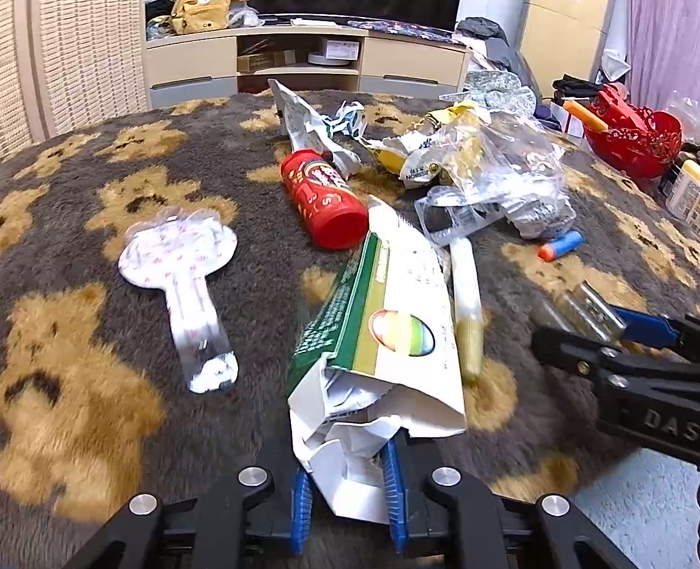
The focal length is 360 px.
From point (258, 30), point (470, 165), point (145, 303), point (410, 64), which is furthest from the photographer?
point (410, 64)

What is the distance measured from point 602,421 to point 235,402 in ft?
0.447

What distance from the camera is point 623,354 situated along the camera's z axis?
11.1 cm

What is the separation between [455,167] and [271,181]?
133mm

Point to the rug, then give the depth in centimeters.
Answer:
(56, 350), 13.3 centimeters

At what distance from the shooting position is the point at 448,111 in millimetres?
261

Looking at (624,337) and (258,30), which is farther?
(258,30)

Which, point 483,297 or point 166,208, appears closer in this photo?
point 483,297

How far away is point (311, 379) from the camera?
8.9cm

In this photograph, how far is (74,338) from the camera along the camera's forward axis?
0.459 ft

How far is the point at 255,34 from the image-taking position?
1201 millimetres

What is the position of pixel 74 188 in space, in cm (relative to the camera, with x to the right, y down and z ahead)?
(-25.0, -9.5, 25.0)

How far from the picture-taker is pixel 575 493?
111mm

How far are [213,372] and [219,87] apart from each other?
1.489 metres

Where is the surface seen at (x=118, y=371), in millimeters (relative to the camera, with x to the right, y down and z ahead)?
(-102, 36, 132)

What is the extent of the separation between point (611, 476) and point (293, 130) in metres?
0.324

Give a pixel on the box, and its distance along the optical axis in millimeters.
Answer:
(380, 339), 100 millimeters

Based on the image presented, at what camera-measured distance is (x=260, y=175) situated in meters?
0.266

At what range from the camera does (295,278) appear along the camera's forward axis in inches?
7.25
